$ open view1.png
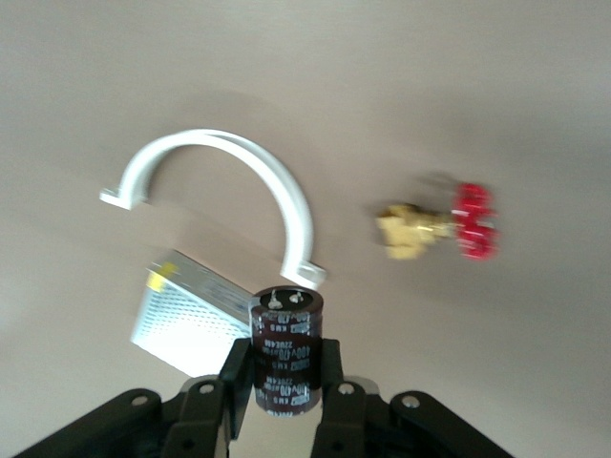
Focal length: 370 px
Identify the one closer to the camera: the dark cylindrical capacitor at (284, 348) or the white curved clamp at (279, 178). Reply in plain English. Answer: Between the white curved clamp at (279, 178) and the dark cylindrical capacitor at (284, 348), the nearer to the camera turns out to be the dark cylindrical capacitor.
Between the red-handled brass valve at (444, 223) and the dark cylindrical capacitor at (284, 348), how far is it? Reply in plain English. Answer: The segment joining the dark cylindrical capacitor at (284, 348) and the red-handled brass valve at (444, 223) has a length of 0.159 m.
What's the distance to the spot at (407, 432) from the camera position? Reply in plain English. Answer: The photo places the spot at (407, 432) at a depth of 0.103 m.
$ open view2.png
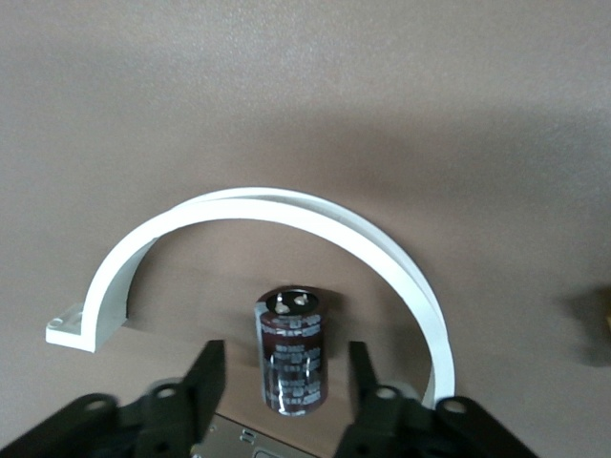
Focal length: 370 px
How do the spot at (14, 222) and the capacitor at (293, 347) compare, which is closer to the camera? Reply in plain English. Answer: When the spot at (14, 222) and the capacitor at (293, 347) are compared by distance to the camera, the closer is the capacitor at (293, 347).
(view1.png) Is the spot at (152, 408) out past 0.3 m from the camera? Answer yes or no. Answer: no
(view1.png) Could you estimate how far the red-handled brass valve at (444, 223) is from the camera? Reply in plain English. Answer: In camera coordinates, the red-handled brass valve at (444, 223) has a depth of 0.252 m.
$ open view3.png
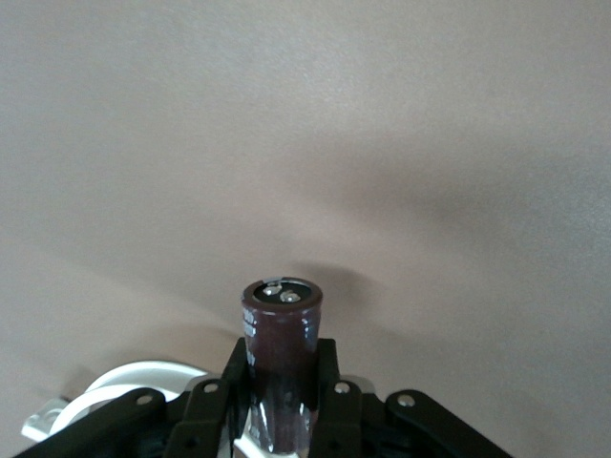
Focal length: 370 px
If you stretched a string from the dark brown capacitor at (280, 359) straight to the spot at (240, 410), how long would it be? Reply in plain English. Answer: The spot at (240, 410) lies at a distance from the dark brown capacitor at (280, 359) of about 0.023 m.
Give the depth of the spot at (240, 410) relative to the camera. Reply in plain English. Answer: From where the picture was taken, the spot at (240, 410) is about 0.127 m away.
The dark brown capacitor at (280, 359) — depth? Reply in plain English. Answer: The depth at the dark brown capacitor at (280, 359) is 0.128 m.
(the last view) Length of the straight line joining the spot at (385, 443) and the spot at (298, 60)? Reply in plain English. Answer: A straight line from the spot at (385, 443) to the spot at (298, 60) would be 0.145 m long.
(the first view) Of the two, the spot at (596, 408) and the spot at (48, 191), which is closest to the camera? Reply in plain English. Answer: Of the spot at (596, 408) and the spot at (48, 191), the lower depth value goes to the spot at (596, 408).
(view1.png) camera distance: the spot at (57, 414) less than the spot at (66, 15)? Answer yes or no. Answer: no
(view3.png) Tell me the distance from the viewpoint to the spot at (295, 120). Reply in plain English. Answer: By my estimate, the spot at (295, 120) is 0.162 m from the camera.
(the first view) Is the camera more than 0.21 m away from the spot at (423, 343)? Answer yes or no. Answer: yes
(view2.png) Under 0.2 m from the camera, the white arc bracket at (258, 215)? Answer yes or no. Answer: yes
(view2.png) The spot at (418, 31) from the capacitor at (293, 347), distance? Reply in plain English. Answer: The vector from the spot at (418, 31) to the capacitor at (293, 347) has a length of 0.121 m.
